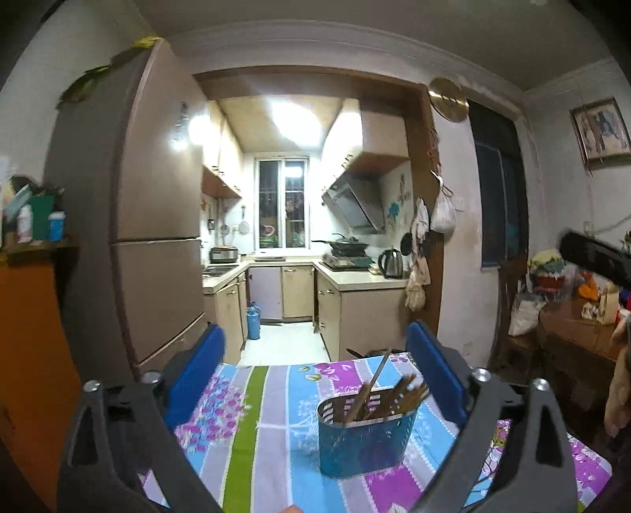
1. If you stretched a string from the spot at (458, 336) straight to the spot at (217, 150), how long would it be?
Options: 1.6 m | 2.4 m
2.4 m
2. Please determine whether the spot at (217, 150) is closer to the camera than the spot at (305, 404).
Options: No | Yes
No
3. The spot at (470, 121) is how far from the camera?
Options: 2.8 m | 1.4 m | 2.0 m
1.4 m
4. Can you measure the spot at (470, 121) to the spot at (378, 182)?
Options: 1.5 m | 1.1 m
1.1 m
